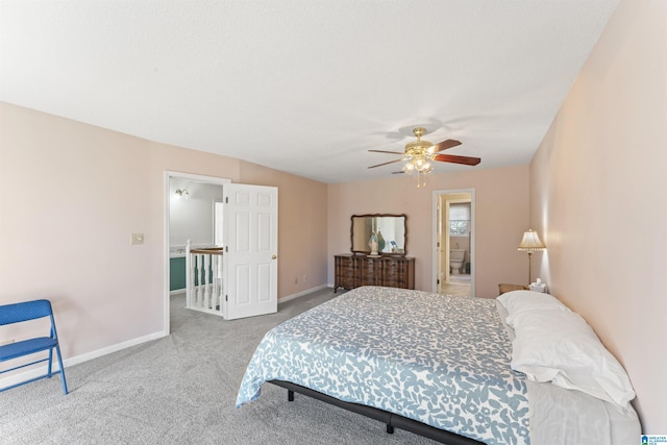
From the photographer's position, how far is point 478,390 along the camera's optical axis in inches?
56.3

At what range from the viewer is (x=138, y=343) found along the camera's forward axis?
333cm

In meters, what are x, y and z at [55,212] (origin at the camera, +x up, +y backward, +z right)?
(0.10, -2.71, -2.65)

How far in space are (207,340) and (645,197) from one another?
3912mm

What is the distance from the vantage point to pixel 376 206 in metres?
5.96

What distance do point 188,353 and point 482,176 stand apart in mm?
5118

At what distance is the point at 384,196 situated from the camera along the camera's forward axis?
19.3 ft

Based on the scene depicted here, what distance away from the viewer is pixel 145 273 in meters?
3.42

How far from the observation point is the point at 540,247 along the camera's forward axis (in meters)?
3.05

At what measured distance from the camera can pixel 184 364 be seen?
2.85m

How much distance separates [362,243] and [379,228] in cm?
50

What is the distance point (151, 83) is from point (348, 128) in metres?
1.74

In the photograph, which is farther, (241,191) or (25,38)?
(241,191)

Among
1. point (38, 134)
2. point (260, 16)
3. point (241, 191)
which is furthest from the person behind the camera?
point (241, 191)

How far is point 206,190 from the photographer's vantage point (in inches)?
252

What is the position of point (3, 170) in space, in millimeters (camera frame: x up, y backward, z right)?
(445, -2426, -2820)

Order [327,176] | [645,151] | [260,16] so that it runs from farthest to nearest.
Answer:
[327,176] → [260,16] → [645,151]

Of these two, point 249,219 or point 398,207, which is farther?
point 398,207

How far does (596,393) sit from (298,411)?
1.80m

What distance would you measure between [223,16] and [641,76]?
1867 millimetres

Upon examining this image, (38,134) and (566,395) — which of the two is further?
(38,134)

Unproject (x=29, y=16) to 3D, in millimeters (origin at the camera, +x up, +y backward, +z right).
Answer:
(1036, -1425, -1525)

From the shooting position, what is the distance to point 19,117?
2.50 metres
